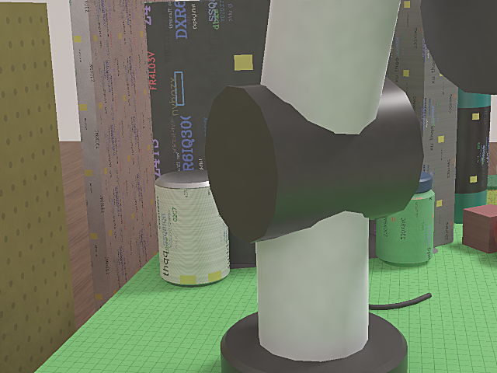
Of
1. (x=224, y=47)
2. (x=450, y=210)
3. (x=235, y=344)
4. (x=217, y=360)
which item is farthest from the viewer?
(x=450, y=210)

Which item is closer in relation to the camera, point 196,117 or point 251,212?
point 251,212

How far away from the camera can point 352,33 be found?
44.4 cm

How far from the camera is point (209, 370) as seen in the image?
587mm

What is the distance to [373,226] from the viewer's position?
3.012ft

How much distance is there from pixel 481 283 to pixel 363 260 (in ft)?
0.92

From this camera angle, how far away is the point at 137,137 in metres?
2.16

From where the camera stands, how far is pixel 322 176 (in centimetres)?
47.1

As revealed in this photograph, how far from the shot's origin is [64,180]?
449.9 centimetres

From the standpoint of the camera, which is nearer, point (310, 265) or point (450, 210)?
point (310, 265)

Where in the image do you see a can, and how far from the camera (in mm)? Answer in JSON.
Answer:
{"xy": [190, 231], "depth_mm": 748}

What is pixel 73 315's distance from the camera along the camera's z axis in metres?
1.32

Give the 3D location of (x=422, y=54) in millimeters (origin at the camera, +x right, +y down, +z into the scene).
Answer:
(189, -144, 808)

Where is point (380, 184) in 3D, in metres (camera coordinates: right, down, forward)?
(0.088, -0.001, 0.498)

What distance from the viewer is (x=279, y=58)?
1.541ft

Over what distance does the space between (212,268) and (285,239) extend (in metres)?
0.27

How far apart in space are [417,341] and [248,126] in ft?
0.87

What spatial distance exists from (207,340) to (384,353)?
173 millimetres
